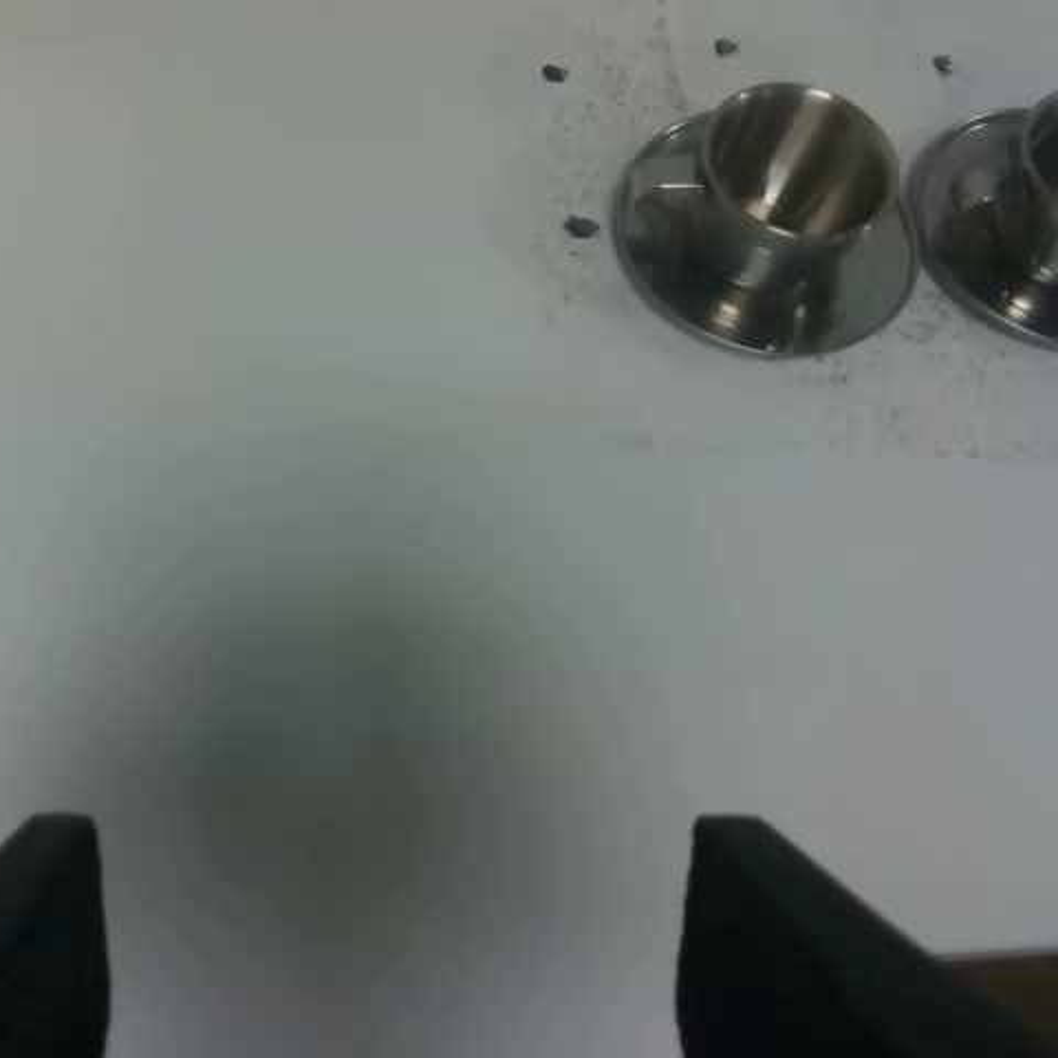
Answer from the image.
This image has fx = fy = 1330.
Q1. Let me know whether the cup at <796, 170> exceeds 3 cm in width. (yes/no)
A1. Yes

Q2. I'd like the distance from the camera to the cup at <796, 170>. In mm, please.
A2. 410 mm

